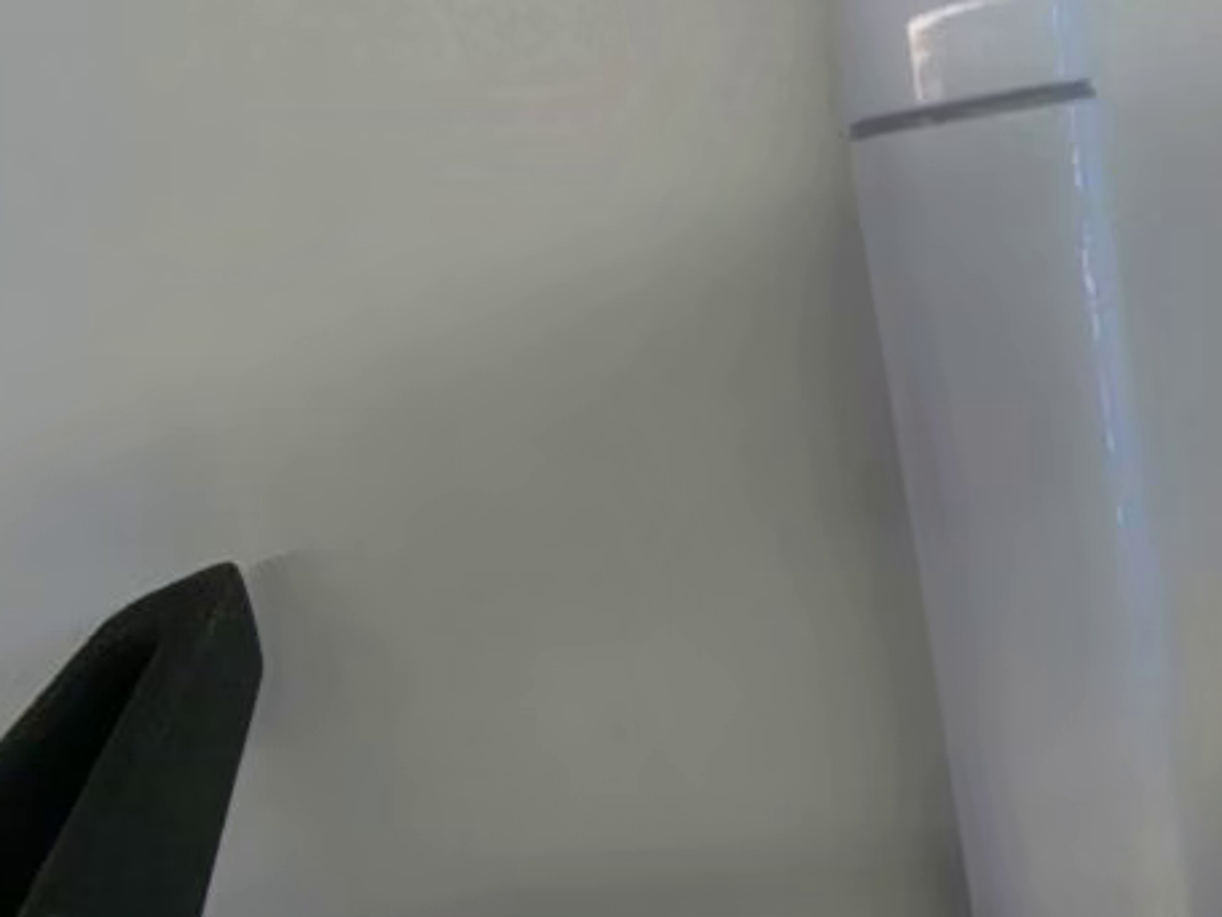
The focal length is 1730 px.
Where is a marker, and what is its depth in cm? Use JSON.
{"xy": [958, 52], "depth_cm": 11.5}
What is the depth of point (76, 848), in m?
0.090
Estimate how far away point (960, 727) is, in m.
0.128
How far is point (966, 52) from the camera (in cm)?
11.5
